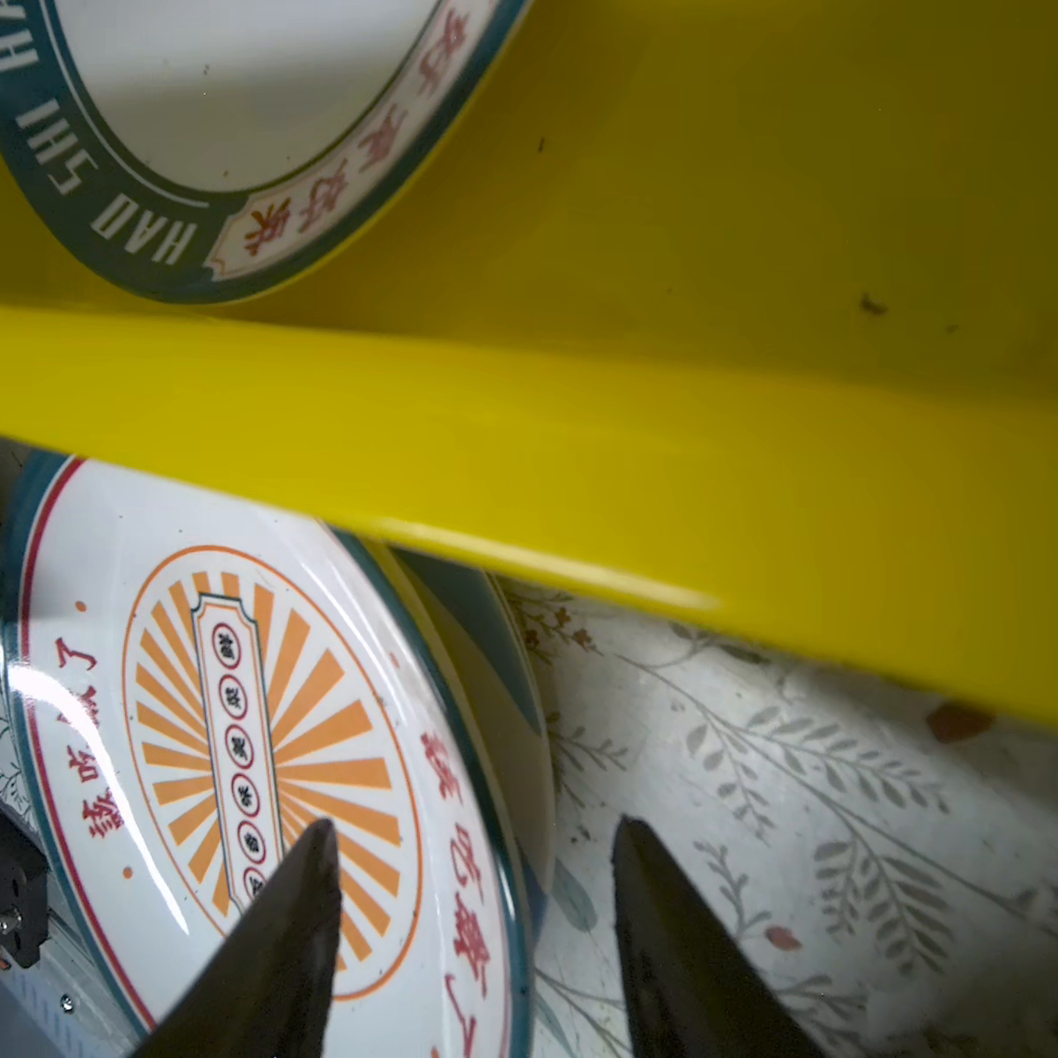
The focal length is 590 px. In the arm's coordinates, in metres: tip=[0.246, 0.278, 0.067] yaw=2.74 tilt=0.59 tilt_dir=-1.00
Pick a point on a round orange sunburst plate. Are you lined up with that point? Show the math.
Round orange sunburst plate: pixel (226, 689)
Going straight down, the gripper lands at: (514, 803)
Gap right in the picture ≈ -0.097 m
Gap up in the picture ≈ -0.005 m, ignoring height (the point only appears above the landing spot because of the viewpoint)
Picture right, in the arm's axes = (cos(yaw), sin(yaw)) = (cos(2.74), sin(2.74)) = (-0.920, 0.391)
Picture up, in the arm's axes = (-sin(yaw), cos(yaw)) = (-0.391, -0.920)
Move = gap right * picture right + gap up * picture up = -0.097 * (-0.920, 0.391) + (-0.005) * (-0.391, -0.920) = (0.091, -0.033) m
New position = tip + move = (0.246, 0.278) + (0.091, -0.033) = (0.337, 0.245) m
Length of the move = sqrt(0.091^2 + (-0.033)^2) = 0.097 m
Lined up (within 0.02 m)? 0.097 >= 0.02, so no
